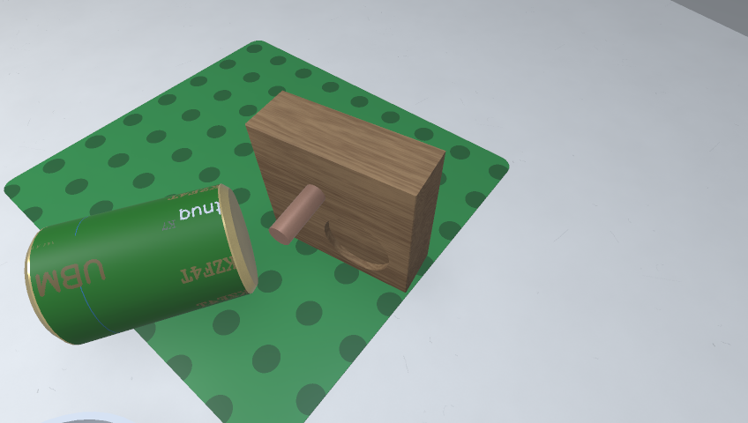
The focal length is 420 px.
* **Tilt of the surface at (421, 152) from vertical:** 90°
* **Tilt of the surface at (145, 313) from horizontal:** 86°
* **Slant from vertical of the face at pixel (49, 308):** 38°
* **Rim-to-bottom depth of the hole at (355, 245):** 0.5 cm
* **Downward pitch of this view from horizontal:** 53°
